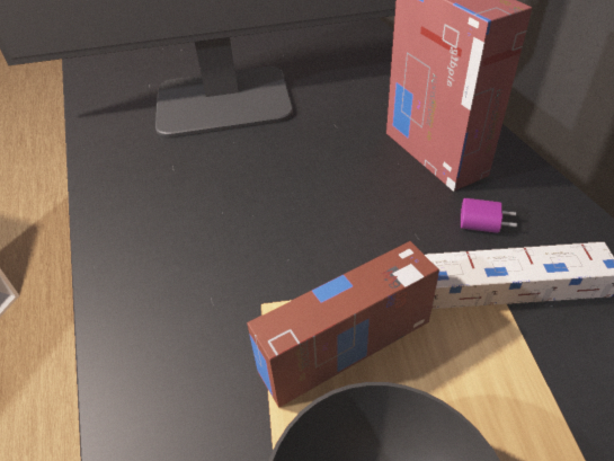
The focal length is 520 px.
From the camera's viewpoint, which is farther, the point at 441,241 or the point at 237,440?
the point at 441,241

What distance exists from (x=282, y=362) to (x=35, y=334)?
4.530 ft

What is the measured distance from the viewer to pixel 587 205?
652mm

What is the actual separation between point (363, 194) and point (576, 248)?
0.26 metres

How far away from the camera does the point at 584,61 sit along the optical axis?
0.89m

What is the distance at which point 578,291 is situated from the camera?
54.5cm

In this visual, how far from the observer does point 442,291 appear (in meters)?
0.53

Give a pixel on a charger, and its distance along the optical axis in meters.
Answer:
(483,215), 0.613 meters

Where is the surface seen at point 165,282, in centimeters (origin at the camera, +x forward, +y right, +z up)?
(59.6, -16.4, -6.0)

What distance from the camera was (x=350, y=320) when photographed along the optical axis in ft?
1.49

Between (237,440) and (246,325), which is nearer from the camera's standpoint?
(237,440)

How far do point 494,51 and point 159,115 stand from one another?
0.52m

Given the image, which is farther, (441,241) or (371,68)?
(371,68)

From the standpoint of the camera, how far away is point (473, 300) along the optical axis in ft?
1.79

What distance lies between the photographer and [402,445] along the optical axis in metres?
0.44

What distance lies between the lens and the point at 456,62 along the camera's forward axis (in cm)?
58.1

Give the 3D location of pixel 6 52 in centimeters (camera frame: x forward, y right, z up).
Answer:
(73.8, -43.9, 26.0)

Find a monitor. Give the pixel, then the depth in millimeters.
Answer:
[179, 7], 736 millimeters

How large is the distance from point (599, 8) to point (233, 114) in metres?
0.61

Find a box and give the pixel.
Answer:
[343,321]
